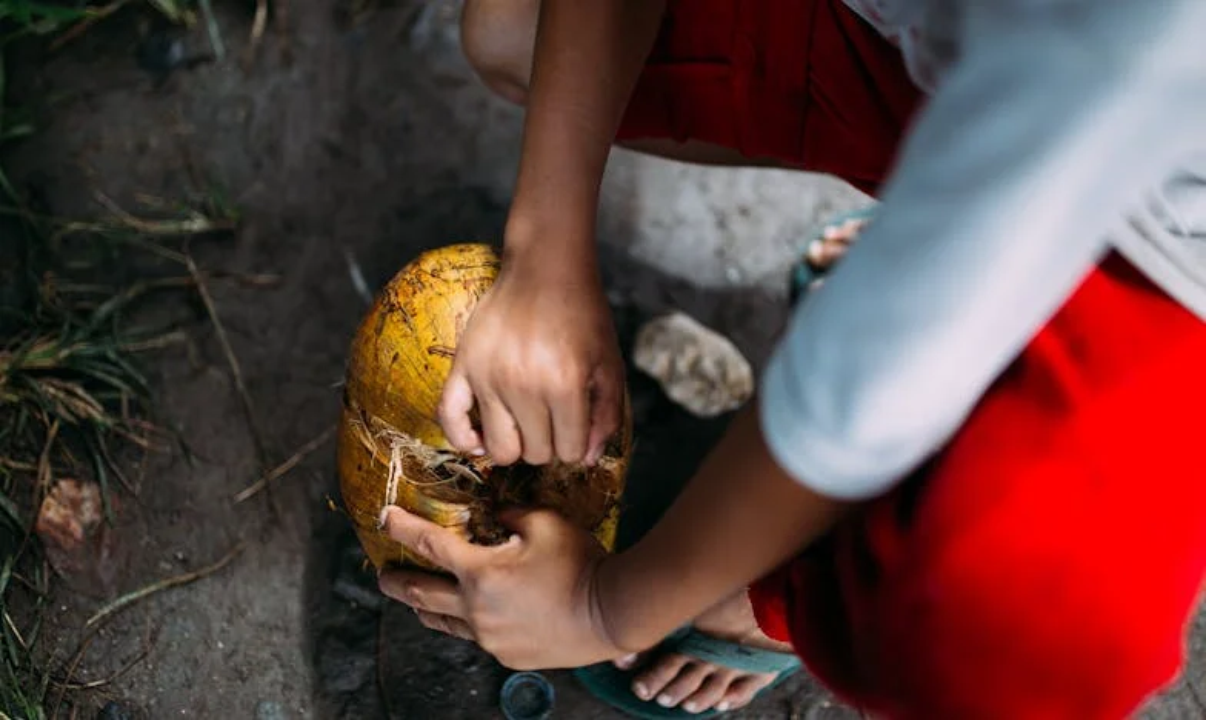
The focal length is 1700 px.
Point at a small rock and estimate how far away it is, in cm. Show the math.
Pixel: (694, 365)
Endpoints: (640, 330), (748, 399)
Size in the image = √((748 - 640)² + (399 - 330)²) = 128 px
True size ≈ 9.9 cm
Depth = focal length × true size / size in the image = 1700 × 9.9 / 128 = 131.5 cm
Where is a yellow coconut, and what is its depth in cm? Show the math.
Pixel: (416, 437)
Endpoints: (373, 305), (505, 536)
Size in the image = √((505 - 373)² + (536 - 305)²) = 266 px
True size ≈ 16.7 cm
Depth = focal length × true size / size in the image = 1700 × 16.7 / 266 = 106.7 cm
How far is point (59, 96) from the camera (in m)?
1.41
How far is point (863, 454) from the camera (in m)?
0.79
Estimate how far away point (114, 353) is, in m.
1.29
